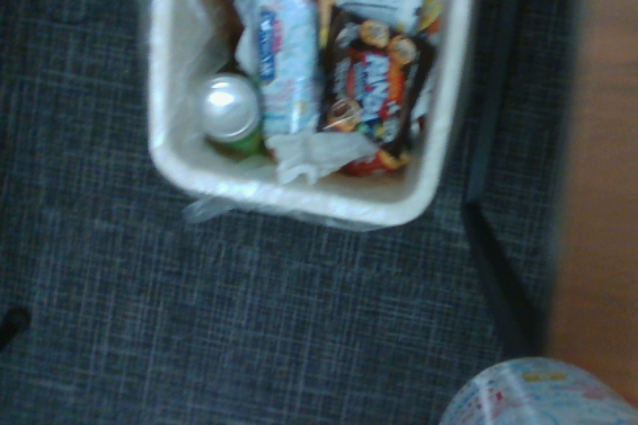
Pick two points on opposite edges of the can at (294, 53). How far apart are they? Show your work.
Actual size ≈ 5.0 cm
Edges: (259, 55), (317, 53)
Size in pixels = √((317 − 259)² + (55 − 53)²) = 58 px
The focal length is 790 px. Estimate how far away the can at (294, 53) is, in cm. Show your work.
Distance = focal length × actual size / size in pixels = 790 × 5.0 / 58 = 68.1 cm
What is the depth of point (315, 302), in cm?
101.2
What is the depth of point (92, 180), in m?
1.018
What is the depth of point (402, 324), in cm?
101.0
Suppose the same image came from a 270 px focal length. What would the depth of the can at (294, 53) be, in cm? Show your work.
Distance = focal length × actual size / size in pixels = 270 × 5.0 / 58 = 23.3 cm
